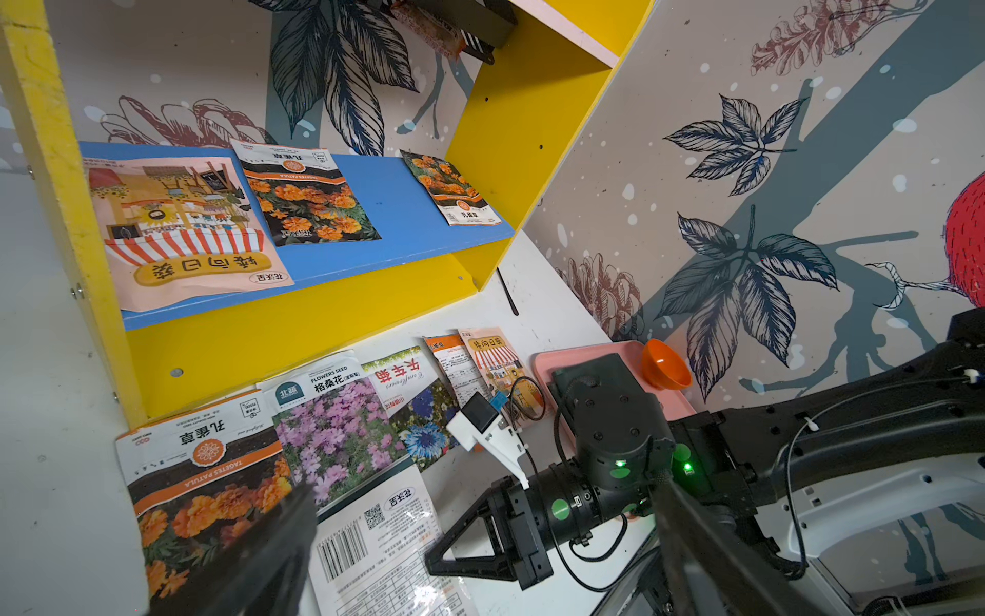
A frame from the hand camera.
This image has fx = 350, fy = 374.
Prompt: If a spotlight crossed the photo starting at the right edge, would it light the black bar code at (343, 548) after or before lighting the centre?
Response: after

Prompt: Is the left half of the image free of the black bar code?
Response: no

